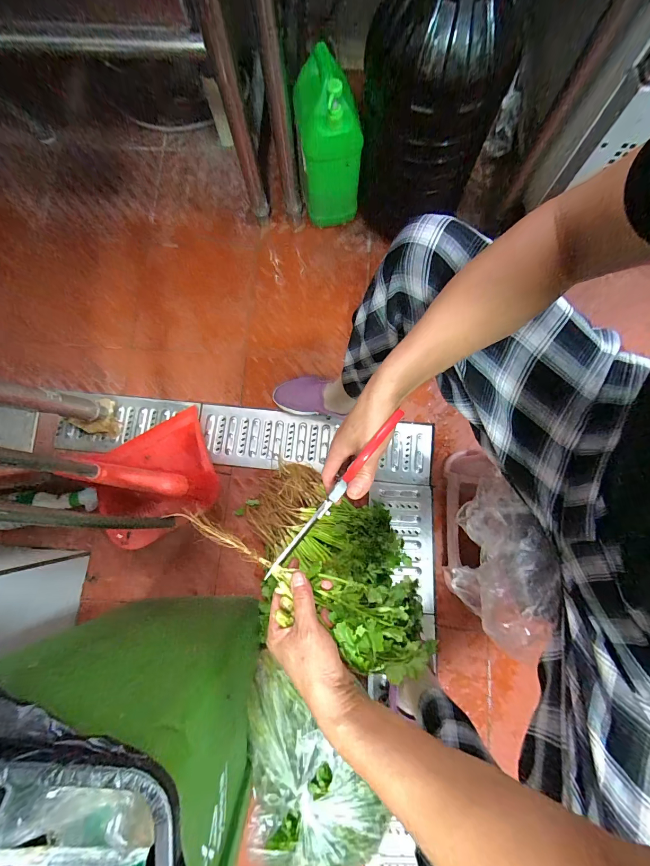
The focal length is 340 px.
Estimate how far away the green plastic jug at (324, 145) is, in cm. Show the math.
Endpoints: (318, 42), (340, 225)
Actual size ~ 41.2 cm
Size in pixels = sqrt((340 - 318)**2 + (225 - 42)**2) = 184 px
Depth = focal length * actual size / size in pixels = 340 * 41.2 / 184 = 76.1 cm
